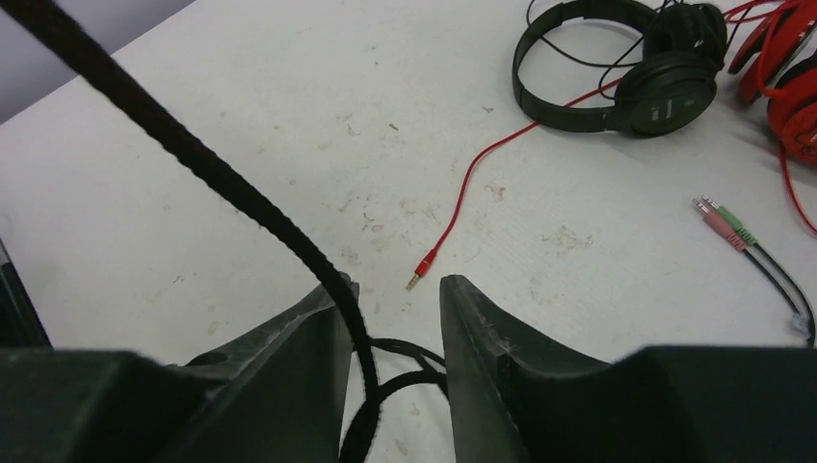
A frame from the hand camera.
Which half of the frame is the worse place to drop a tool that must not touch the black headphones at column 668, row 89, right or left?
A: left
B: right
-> B
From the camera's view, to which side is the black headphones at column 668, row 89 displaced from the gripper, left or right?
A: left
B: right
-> B
